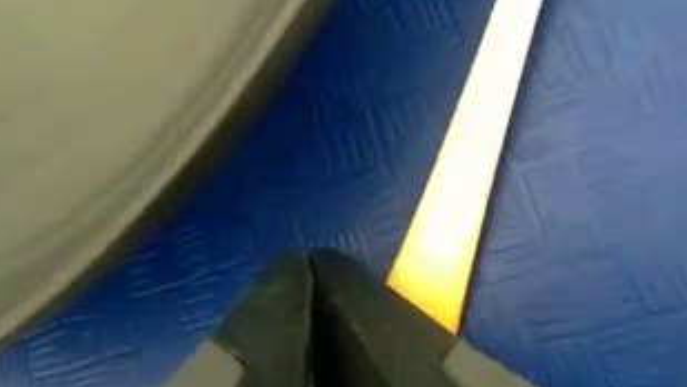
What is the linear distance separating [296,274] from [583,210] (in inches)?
1.73

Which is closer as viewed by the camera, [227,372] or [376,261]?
[227,372]

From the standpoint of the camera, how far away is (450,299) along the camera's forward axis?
0.111m

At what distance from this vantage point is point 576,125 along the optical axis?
0.367 feet

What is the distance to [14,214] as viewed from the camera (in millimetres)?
126

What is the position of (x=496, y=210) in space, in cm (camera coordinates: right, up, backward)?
(2.2, -0.2, -11.3)

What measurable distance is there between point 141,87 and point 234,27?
2.1 centimetres

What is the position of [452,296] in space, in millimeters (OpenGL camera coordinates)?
(15, -15, -111)

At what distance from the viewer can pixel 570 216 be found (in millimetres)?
110

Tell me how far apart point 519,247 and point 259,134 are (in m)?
0.047

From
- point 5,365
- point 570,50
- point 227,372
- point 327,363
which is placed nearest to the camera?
point 227,372

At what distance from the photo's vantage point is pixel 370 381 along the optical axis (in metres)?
0.075

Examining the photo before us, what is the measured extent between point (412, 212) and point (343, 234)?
0.012m

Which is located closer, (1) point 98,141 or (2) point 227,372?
(2) point 227,372

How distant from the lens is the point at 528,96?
4.51 inches

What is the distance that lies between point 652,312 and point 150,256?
0.263 feet

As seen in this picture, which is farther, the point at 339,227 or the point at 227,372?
the point at 339,227

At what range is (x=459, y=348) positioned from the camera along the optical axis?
0.075 meters

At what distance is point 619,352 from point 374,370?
47 millimetres

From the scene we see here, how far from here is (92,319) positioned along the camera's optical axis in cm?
13.0

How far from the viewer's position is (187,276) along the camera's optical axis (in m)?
0.126

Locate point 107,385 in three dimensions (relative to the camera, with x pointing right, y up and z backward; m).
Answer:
(-0.043, -0.035, -0.127)

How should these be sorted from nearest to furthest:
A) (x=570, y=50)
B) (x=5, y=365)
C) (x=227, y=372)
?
(x=227, y=372) < (x=570, y=50) < (x=5, y=365)
